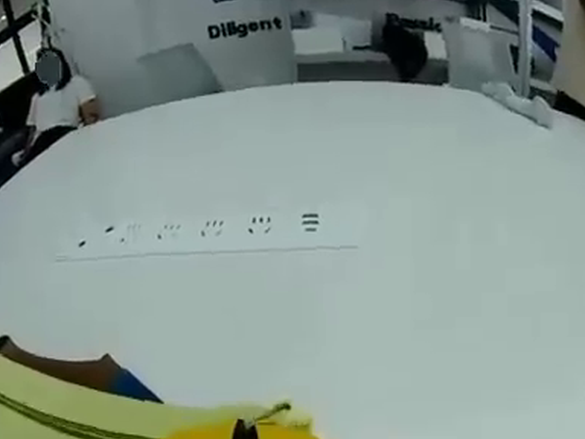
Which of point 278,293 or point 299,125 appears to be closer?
point 278,293

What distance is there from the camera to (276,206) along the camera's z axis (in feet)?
0.970

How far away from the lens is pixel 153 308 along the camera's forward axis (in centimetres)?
20.3

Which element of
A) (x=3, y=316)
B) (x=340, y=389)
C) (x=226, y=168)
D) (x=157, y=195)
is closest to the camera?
(x=340, y=389)

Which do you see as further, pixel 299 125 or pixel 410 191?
pixel 299 125

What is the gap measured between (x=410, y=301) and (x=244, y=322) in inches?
4.25

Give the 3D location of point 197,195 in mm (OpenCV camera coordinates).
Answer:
(-99, -26, 328)

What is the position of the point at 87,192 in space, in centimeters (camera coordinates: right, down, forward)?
(-28.0, -4.8, 38.2)

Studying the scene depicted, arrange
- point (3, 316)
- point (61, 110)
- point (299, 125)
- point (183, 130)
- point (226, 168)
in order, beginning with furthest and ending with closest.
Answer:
point (61, 110)
point (183, 130)
point (299, 125)
point (226, 168)
point (3, 316)

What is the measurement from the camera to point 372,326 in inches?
7.13

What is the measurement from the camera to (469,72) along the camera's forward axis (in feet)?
4.615

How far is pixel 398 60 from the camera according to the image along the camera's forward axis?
1587 millimetres

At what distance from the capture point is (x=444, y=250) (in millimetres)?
231

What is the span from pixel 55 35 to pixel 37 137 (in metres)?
0.869

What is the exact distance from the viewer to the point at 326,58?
1.605 metres

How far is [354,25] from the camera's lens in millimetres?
1779

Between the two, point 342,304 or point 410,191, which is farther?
point 410,191

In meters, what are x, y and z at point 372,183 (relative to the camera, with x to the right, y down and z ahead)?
(0.081, -0.037, 0.319)

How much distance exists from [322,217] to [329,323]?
0.110 metres

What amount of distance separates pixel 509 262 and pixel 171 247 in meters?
0.282

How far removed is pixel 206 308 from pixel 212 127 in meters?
0.394

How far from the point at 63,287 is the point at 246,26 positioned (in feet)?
7.579

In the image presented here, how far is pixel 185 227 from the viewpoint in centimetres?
28.1
